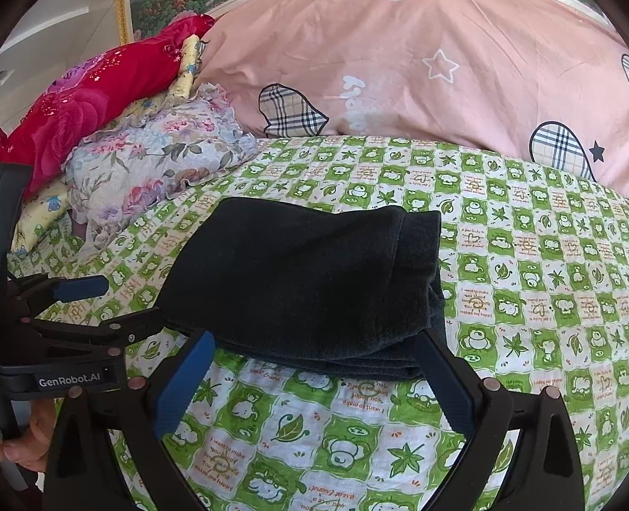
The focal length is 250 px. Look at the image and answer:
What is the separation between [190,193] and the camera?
429 millimetres

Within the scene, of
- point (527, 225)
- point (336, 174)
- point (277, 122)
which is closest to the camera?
point (527, 225)

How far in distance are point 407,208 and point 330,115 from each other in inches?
9.87

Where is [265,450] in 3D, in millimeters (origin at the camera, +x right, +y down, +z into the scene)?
(-34, 137, 136)

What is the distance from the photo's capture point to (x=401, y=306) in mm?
137

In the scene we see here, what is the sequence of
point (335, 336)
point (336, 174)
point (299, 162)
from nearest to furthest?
point (335, 336), point (336, 174), point (299, 162)

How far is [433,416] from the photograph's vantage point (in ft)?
0.461

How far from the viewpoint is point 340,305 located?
0.158 meters

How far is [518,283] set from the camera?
208 millimetres

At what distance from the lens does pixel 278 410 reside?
0.529 feet

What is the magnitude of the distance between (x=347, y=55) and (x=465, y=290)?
414 millimetres

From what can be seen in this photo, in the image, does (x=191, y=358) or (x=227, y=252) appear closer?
(x=191, y=358)

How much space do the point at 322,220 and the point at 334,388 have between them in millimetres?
136

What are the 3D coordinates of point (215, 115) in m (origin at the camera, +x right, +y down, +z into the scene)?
(-0.248, -0.354, 0.530)

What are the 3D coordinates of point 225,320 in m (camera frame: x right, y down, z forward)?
(-0.064, 0.047, 0.170)

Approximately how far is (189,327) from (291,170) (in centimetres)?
31.6

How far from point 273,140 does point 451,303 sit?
47.1 cm

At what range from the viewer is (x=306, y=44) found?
0.350m

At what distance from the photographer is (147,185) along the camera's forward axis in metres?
0.405

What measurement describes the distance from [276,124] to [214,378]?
0.514m

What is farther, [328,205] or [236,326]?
[328,205]

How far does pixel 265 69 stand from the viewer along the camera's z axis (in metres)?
0.419

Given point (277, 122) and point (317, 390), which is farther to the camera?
point (277, 122)
